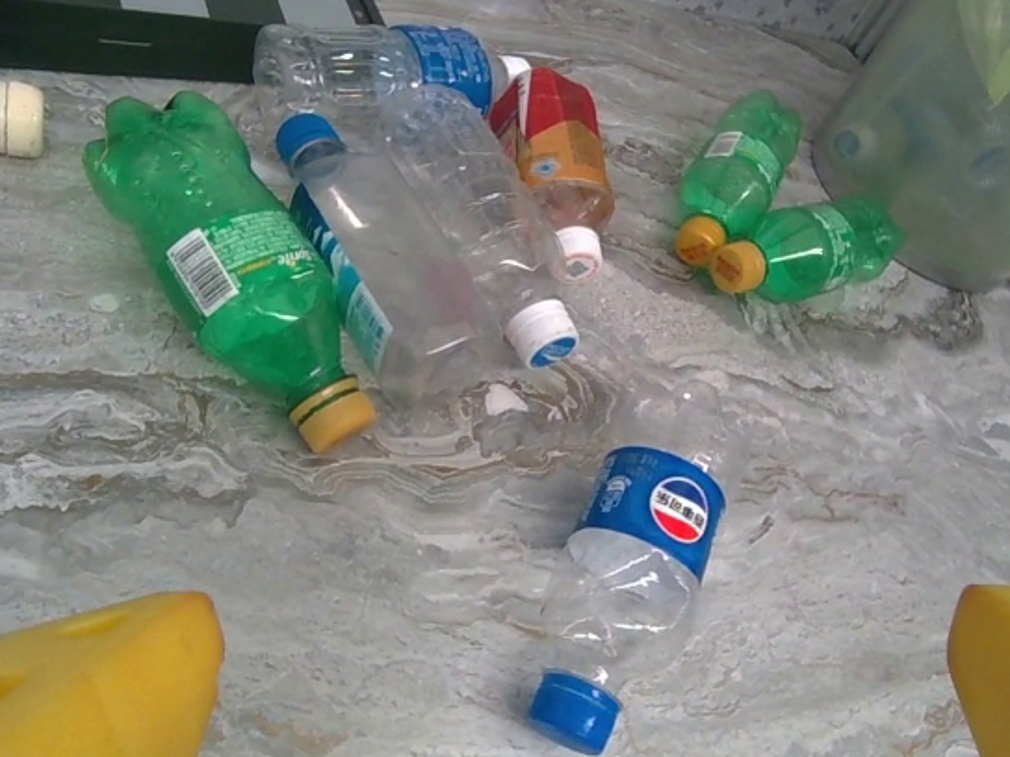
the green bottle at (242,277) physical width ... 5.5 cm
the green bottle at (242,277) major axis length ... 16.1 cm
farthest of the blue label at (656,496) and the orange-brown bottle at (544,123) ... The orange-brown bottle
